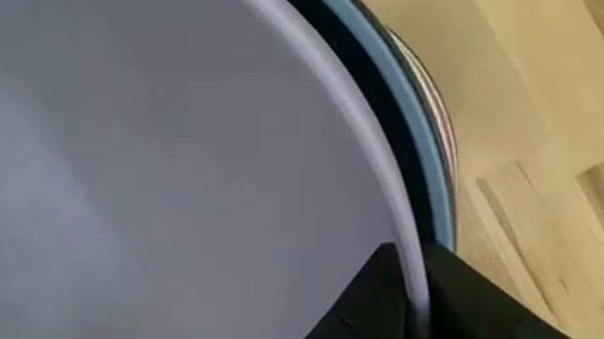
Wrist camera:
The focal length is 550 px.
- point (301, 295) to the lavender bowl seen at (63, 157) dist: 60 millimeters
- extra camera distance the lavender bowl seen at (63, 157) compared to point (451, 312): 52 millimeters
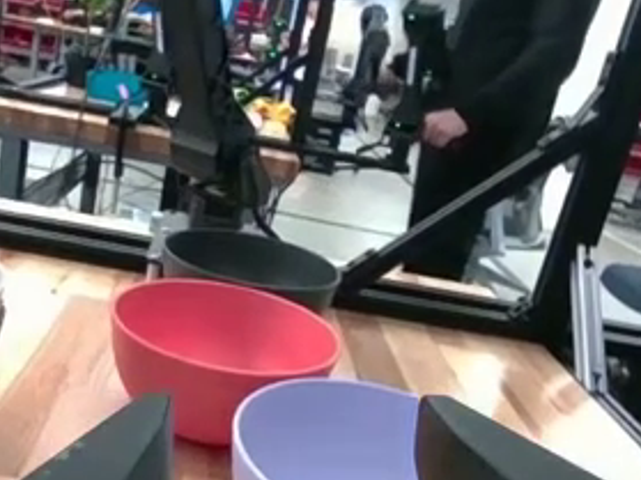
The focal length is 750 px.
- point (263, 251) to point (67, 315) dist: 185 millimeters
